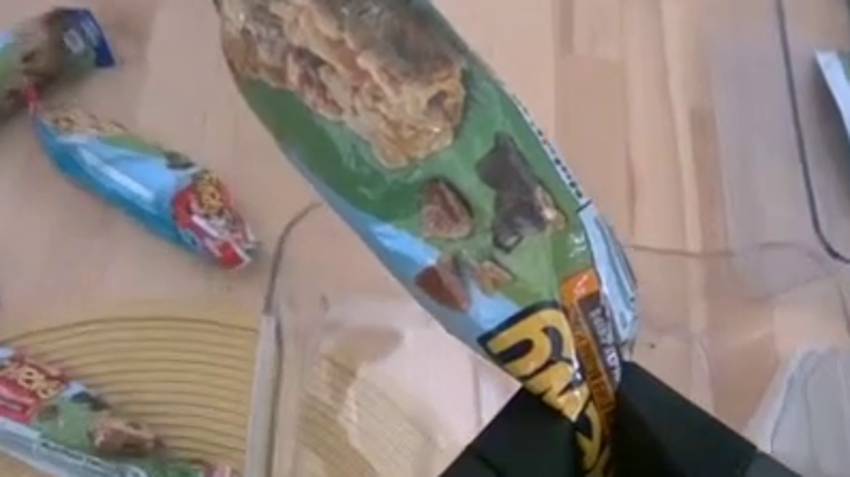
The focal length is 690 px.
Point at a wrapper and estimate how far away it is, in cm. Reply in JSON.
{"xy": [3, 394], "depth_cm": 29.1}
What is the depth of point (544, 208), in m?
0.085
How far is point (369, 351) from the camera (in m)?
0.358
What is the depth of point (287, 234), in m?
0.366
